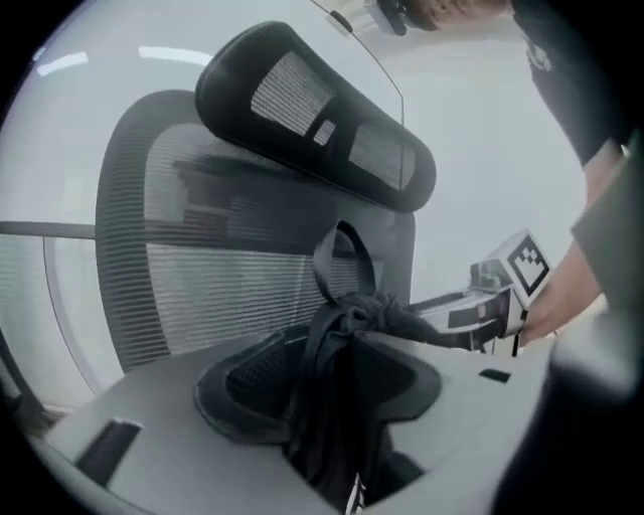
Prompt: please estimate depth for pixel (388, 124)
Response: 20.7 centimeters

